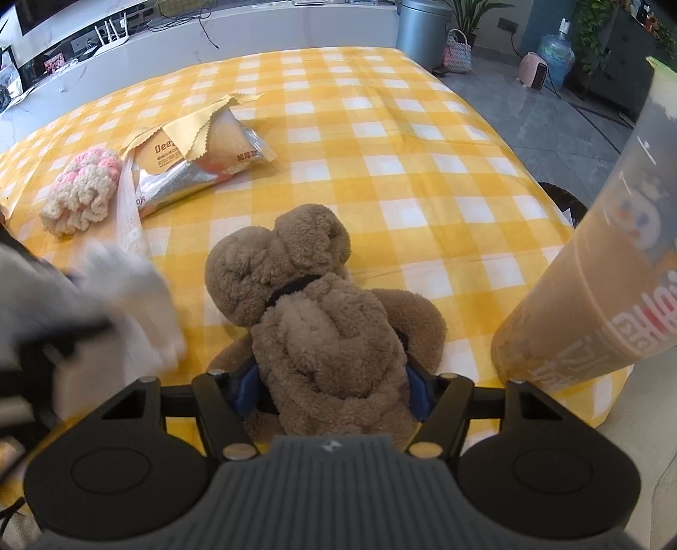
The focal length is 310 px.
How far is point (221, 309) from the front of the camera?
0.403 feet

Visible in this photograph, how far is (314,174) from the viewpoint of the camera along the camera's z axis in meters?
0.238

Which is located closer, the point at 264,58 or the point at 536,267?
the point at 536,267

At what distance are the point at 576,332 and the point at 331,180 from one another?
196 millimetres

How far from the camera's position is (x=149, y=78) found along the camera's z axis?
44.42 inches

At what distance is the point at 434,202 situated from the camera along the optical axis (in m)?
0.227

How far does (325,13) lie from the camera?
3.537 ft

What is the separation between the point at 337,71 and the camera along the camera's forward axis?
346 mm

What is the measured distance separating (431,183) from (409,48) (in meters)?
1.407

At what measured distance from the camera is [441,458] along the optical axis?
0.172 feet

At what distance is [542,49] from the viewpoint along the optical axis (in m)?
1.332

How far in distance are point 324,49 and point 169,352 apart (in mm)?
479

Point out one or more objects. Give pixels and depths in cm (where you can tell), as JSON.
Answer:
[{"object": "white tissue", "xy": [126, 291]}, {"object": "tall drink cup", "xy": [593, 288], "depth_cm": 8.3}, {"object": "yellow cloth", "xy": [203, 122], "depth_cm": 20.4}, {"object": "paper slip", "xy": [126, 203], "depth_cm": 19.1}, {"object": "brown teddy bear", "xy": [312, 303], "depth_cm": 11.1}, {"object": "silver snack packet", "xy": [198, 165], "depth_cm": 20.8}]

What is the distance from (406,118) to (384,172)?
0.329ft

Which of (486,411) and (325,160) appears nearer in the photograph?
(486,411)

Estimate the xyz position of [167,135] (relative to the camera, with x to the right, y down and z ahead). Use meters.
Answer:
(-0.134, -0.120, 0.210)

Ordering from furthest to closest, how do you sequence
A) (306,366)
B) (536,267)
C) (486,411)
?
(536,267), (306,366), (486,411)

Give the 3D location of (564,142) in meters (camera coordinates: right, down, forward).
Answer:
(1.064, -0.653, 1.069)
